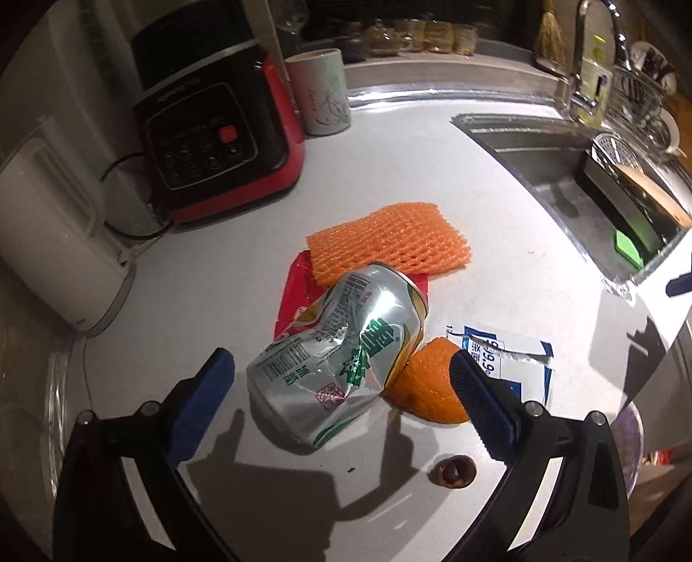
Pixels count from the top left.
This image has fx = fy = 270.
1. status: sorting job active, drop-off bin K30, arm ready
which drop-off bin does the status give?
Bin K30
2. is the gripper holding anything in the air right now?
No, nothing lifted
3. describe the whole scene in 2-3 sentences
A white kitchen counter has some litter in the middle: a dented silver and green can, orange foam netting, a torn white and blue packet, something red under the can and an orange item that looks like fruit or peel. A white kettle, a black and red appliance and a pale mug stand at the back left, with a sink and faucet at the upper right. Two dark gripper fingers reach in from the bottom.
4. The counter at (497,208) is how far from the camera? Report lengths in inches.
9.7 in.
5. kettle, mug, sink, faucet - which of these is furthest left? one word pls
Kettle
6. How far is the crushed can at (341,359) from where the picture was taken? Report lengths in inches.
5.2 in.
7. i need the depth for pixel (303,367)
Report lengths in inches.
5.2 in.
